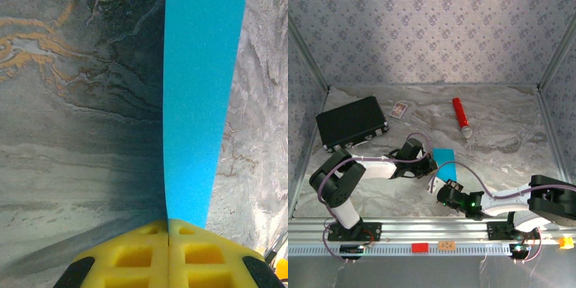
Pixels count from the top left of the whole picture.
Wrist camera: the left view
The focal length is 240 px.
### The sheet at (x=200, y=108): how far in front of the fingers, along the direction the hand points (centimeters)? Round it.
5 cm

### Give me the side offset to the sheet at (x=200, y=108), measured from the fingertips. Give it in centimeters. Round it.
right 2 cm

